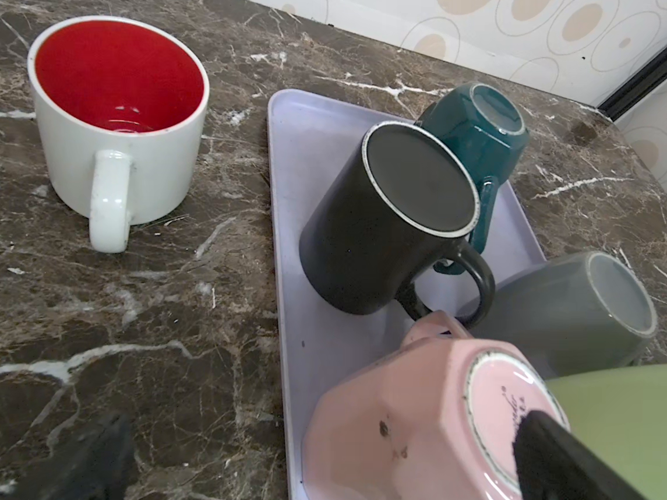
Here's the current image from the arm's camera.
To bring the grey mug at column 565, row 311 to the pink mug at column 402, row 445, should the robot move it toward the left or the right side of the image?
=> left
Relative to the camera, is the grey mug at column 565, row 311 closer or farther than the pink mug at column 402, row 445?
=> farther
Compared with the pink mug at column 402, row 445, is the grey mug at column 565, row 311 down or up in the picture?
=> up
